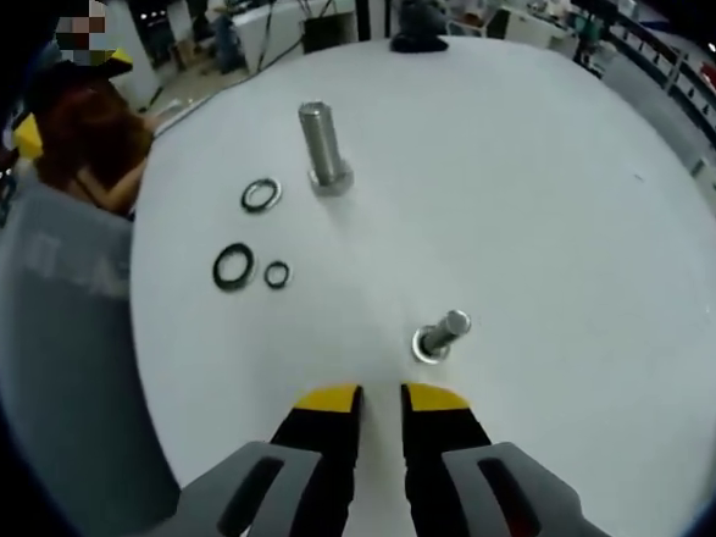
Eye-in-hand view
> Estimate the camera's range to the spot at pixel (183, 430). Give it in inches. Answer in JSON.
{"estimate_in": 4.6}
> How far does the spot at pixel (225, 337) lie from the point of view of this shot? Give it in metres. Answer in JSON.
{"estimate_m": 0.143}
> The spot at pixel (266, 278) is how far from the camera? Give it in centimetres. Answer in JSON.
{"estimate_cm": 15.8}
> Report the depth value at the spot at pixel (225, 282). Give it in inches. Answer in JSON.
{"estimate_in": 6.2}
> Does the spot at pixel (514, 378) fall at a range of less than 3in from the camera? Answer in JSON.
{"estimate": false}
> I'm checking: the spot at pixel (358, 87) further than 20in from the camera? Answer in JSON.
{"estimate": false}
